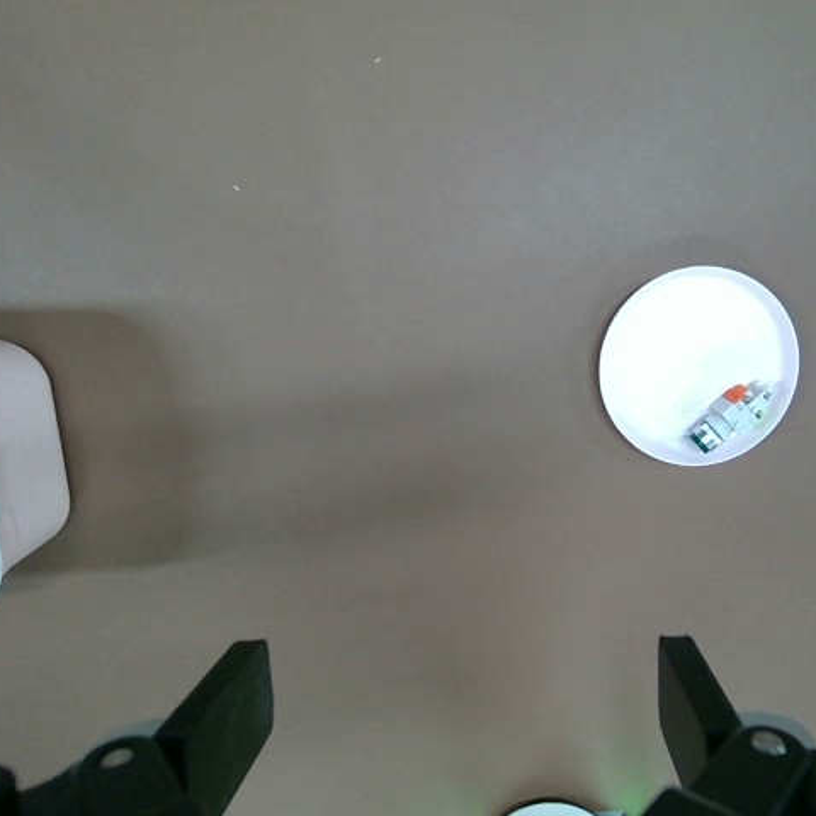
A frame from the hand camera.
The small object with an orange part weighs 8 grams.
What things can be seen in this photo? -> There is a round white dish holding a small multicolored object, a rounded white object at the left edge, part of another round white item at the bottom, and two black gripper fingers.
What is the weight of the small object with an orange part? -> 8 grams
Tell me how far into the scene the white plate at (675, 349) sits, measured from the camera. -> 0.613 meters
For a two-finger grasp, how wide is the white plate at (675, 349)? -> 0.187 meters
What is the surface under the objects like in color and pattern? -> It is a plain grayish-brown with no printed pattern.
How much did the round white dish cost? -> The photo can't show that.
